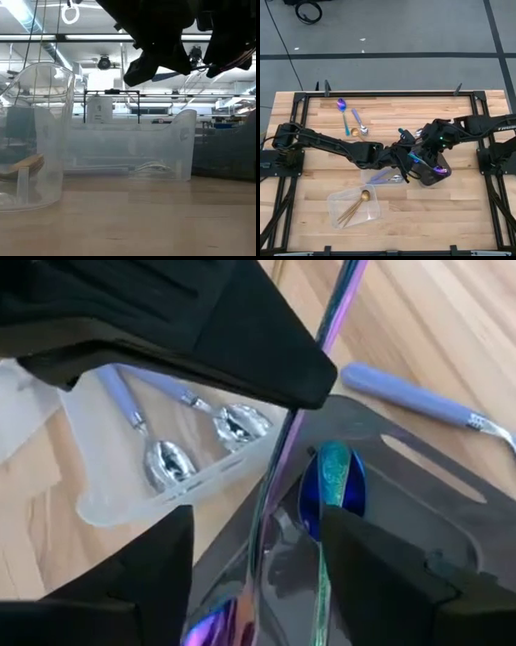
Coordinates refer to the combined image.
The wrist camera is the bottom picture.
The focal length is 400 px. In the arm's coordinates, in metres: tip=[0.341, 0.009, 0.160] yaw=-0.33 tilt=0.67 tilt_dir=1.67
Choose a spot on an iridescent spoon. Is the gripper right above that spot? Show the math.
Iridescent spoon: pixel (332, 479)
Spot straight below the gripper: (319, 537)
Offset right in the image ≈ 0.012 m
Offset up in the image ≈ 0.037 m
Image right, in the arm's axes = (cos(yaw), sin(yaw)) = (cos(-0.33), sin(-0.33)) = (0.946, -0.324)
Image up, in the arm's axes = (-sin(yaw), cos(yaw)) = (0.324, 0.946)
Move = offset right × image right + offset up × image up = 0.012 × (0.946, -0.324) + 0.037 × (0.324, 0.946) = (0.023, 0.031) m
Target = tip + move = (0.341, 0.009) + (0.023, 0.031) = (0.364, 0.040) m
Distance to move = √(0.023² + 0.031²) = 0.039 m
Lined up (within 0.02 m)? 0.039 ≥ 0.02, so no
